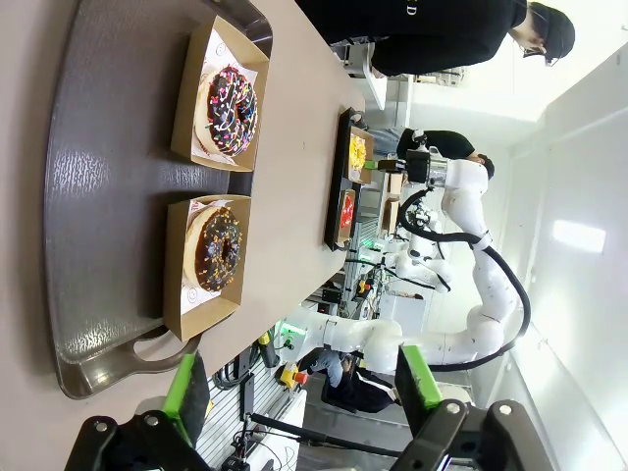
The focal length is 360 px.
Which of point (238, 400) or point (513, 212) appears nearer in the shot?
point (238, 400)

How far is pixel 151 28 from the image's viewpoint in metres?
0.252

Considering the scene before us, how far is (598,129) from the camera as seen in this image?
2.283 m

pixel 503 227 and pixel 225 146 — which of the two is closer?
pixel 225 146

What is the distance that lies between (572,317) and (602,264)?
1.900 ft

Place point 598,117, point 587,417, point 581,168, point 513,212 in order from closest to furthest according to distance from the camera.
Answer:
point 587,417 < point 598,117 < point 581,168 < point 513,212

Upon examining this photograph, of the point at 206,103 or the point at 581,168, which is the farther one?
the point at 581,168

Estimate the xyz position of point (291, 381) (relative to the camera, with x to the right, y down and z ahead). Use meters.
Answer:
(-0.075, 0.505, 1.201)

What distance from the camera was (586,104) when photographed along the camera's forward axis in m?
2.488

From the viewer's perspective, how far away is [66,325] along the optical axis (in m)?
0.226

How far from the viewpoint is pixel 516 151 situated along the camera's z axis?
13.897 feet

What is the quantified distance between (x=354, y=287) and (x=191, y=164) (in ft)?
7.921

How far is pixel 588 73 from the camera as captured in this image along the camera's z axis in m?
2.398

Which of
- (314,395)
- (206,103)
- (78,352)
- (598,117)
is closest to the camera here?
(78,352)

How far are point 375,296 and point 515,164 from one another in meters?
2.997

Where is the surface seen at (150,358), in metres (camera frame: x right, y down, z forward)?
(-0.169, 0.124, 0.329)

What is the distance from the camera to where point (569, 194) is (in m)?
2.827

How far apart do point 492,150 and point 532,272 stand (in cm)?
185.6

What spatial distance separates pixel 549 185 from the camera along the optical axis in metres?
3.310

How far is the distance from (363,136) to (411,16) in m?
0.360

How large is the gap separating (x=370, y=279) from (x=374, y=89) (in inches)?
70.65

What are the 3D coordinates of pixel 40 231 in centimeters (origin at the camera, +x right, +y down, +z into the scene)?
(-19.1, -0.6, 19.7)

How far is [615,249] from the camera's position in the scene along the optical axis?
1942mm
